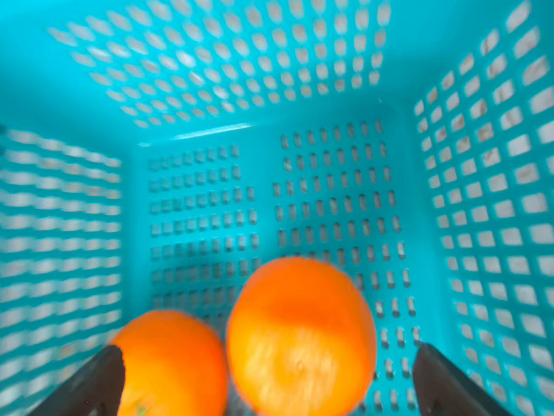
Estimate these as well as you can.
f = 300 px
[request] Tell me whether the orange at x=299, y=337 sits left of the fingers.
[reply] No
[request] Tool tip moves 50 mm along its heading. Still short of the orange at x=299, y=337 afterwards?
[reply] No
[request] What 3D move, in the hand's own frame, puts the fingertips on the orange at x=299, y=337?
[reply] 12 mm to the right, 20 mm down, 25 mm forward
